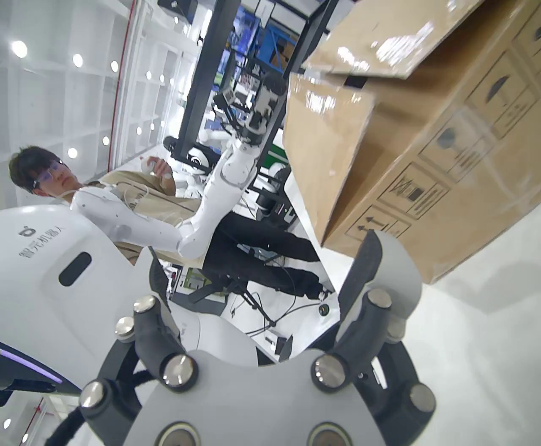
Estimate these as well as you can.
Relative to the camera, is the point at (456,257) farther off than the point at (276,375)? Answer: Yep
Measure how much further back the point at (68,345) is relative to the point at (102,384). Answer in mm. No need to be exact. Answer: 206
For this image, determine the depth of the point at (109,300). Answer in mm. No need to be exact. Answer: 333
Let me know the depth of the point at (411,236). Answer in mm. No need to be exact. Answer: 175
